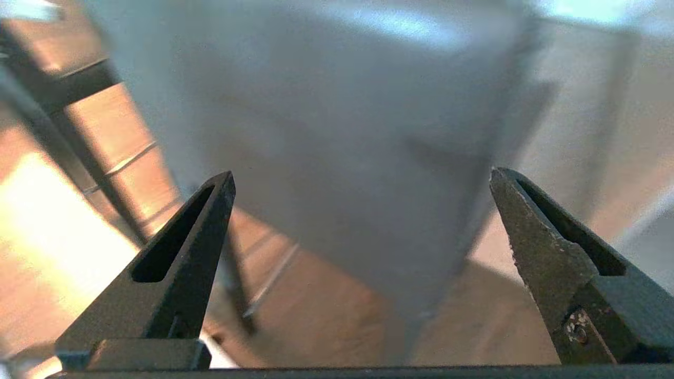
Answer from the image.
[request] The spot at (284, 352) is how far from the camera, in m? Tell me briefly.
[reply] The camera is 0.764 metres from the spot at (284, 352).
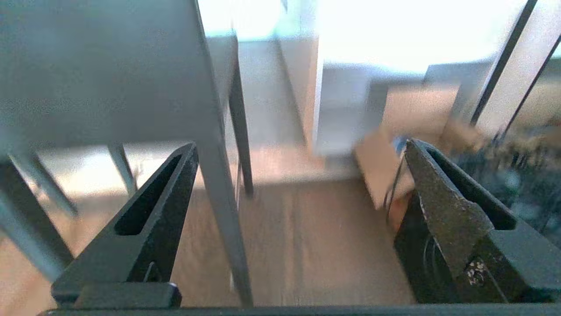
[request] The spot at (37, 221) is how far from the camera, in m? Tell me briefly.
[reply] The camera is 0.457 metres from the spot at (37, 221).
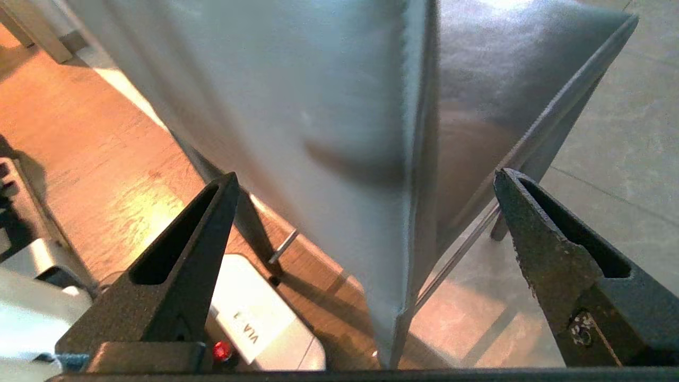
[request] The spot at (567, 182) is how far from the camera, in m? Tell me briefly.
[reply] The camera is 0.881 metres from the spot at (567, 182).
